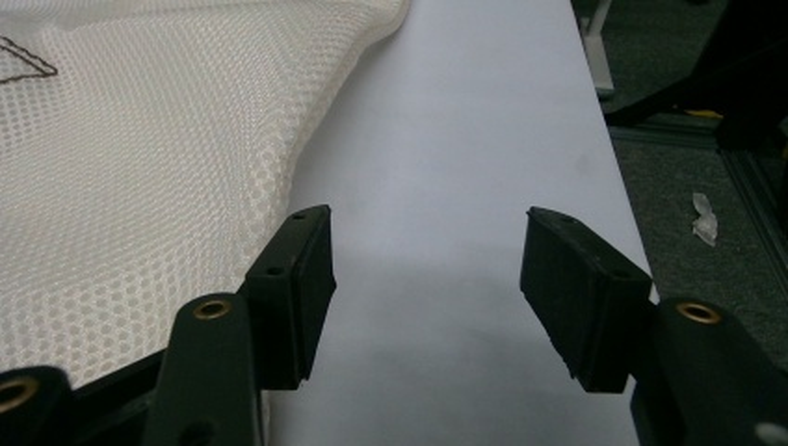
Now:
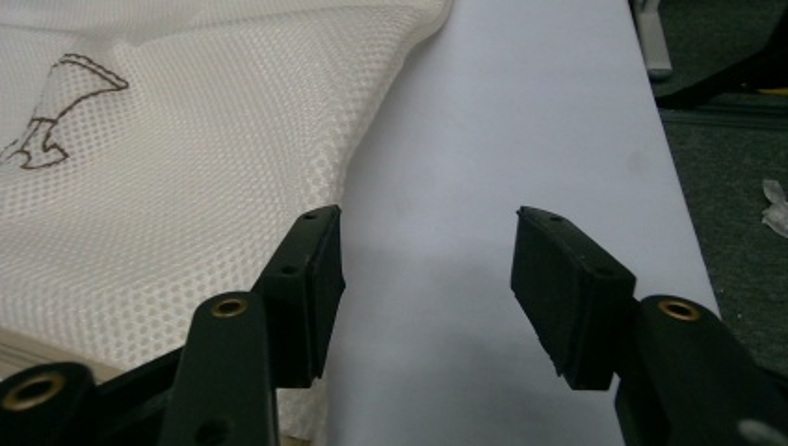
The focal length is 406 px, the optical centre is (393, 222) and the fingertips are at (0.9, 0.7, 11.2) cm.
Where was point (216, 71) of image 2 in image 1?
[158, 60]
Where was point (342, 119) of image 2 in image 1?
[292, 112]
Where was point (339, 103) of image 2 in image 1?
[288, 95]
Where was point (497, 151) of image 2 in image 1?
[453, 152]
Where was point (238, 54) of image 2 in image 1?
[183, 44]
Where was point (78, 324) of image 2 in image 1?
out of view
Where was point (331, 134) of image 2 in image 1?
[279, 126]
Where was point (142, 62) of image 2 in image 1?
[73, 47]
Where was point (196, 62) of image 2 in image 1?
[136, 50]
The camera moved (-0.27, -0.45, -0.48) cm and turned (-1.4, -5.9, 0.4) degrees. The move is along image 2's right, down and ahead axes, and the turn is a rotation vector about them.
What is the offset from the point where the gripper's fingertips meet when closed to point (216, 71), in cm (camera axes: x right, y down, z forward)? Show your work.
Match in image 1: (158, 60)
Lens distortion: small, but the parallax is too slight for a reliable depth
Estimated depth ≈ 21.8 cm
Right of the camera = (x − centre x) × depth ÷ focal length = (216 − 393) × 21.8 ÷ 406 = -9.5 cm
Down from the camera = (y − centre y) × depth ÷ focal length = (71 − 222) × 21.8 ÷ 406 = -8.1 cm
From the fingertips = (right, down, depth) − fingertips = (-9.5, -8.1, 21.8) − (0.9, 0.7, 11.2) = (-10.4, -8.8, 10.6) cm
Would closing now pinch that exact spot? no
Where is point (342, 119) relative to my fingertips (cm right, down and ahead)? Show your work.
Match in image 1: (292, 112)
Lens distortion: small
Without the rotation = (292, 112) rotated by (1.4, 5.9, -0.4) degrees = (334, 104)
Shift in y = 104 − 119 = -15 px
Pixels from centre = 104 − 222 = -118 px
Depth = (focal length × move down − pixels from centre × move ahead) ÷ shift = (406 × (-0.45) − (-118) × (-0.48)) ÷ (-15) = (-182.7 − 56.64) ÷ (-15) = -239.34 ÷ (-15) = 16.0 cm
Right of the camera = (x − centre x) × depth ÷ focal length = (342 − 393) × 16.0 ÷ 406 = -2.0 cm
Down from the camera = (y − centre y) × depth ÷ focal length = (119 − 222) × 16.0 ÷ 406 = -4.1 cm
From the fingertips = (right, down, depth) − fingertips = (-2.0, -4.1, 16.0) − (0.9, 0.7, 11.2) = (-2.9, -4.8, 4.8) cm
Would closing now pinch that exact spot? no
